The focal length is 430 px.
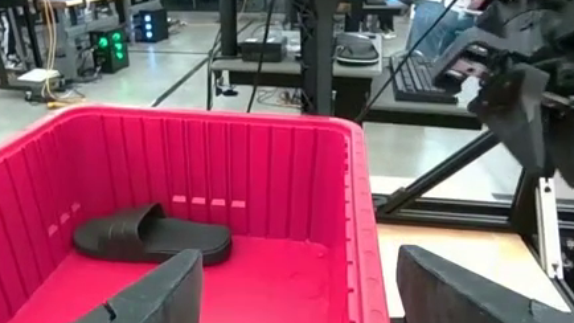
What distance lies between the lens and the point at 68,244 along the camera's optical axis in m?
0.613

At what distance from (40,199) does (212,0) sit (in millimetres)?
6361

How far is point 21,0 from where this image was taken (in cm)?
371.9

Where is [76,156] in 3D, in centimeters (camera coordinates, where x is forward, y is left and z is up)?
(62.2, 31.7, 0.7)

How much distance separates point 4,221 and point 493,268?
0.664 meters

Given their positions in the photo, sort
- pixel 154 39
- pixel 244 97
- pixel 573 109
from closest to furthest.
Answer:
pixel 573 109
pixel 244 97
pixel 154 39

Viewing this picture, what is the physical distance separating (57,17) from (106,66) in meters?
0.714

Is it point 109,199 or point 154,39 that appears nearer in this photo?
point 109,199

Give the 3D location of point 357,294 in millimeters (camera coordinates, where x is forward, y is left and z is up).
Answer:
(288, -47, -90)

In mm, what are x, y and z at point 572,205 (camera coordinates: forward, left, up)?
(771, -495, -79)

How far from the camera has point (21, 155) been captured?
51.0cm

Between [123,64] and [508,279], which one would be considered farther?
[123,64]

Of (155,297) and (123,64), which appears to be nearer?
(155,297)

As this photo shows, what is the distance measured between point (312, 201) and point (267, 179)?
0.248 ft

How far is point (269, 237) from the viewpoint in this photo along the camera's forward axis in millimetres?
680

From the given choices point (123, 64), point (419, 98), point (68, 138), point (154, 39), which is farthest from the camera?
point (154, 39)

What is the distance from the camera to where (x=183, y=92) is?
4117 mm

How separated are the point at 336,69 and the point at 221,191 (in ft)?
1.962

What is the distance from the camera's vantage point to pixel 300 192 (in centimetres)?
64.5

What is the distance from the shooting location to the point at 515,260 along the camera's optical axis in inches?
25.95

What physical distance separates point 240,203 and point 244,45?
2.103ft

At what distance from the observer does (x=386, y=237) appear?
2.286ft

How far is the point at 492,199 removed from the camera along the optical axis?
2.680 ft
